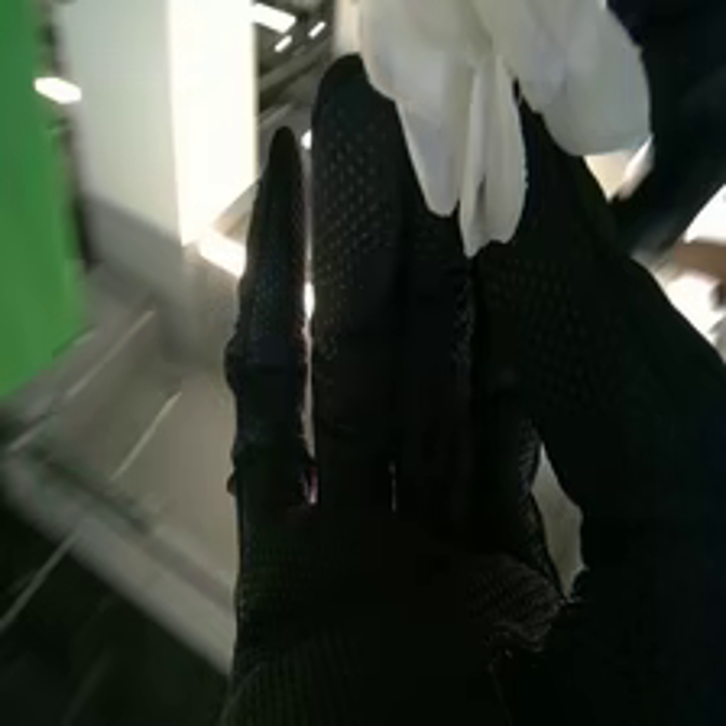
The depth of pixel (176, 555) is 2.02 m.
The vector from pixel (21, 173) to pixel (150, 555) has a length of 1.42 m.
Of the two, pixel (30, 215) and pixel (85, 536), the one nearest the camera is pixel (30, 215).
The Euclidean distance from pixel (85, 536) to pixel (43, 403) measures 0.58 m.
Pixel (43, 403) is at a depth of 2.24 m.
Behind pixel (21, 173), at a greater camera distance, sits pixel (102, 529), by 1.12 m.
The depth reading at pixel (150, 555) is 2.04 m.
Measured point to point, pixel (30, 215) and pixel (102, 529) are 1.45 m apart.
